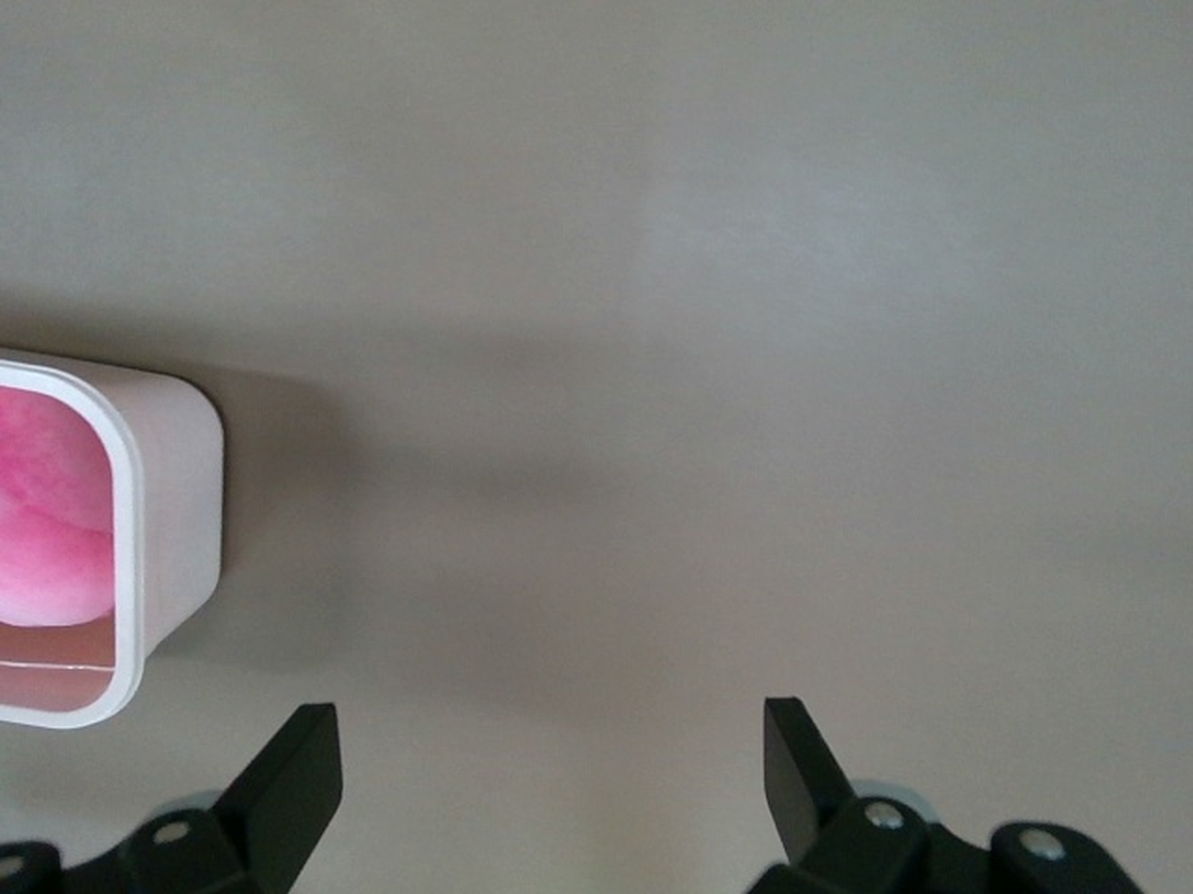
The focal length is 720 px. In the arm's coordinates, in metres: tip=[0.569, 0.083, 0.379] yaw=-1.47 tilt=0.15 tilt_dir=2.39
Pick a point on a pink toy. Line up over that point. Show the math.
Pink toy: pixel (56, 470)
Spot straight below the gripper: (637, 422)
Gap right in the picture ≈ -0.360 m
Gap up in the picture ≈ -0.011 m
Picture right, in the arm's axes = (cos(yaw), sin(yaw)) = (cos(-1.47), sin(-1.47)) = (0.101, -0.995)
Picture up, in the arm's axes = (-sin(yaw), cos(yaw)) = (0.995, 0.101)
Move = gap right × picture right + gap up × picture up = -0.360 × (0.101, -0.995) + (-0.011) × (0.995, 0.101) = (-0.047, 0.357) m
Goal = tip + move = (0.569, 0.083) + (-0.047, 0.357) = (0.522, 0.440) m
Length of the move = √((-0.047)² + 0.357²) = 0.360 m
Lined up already (within 0.02 m)? 0.360 ≥ 0.02, so no
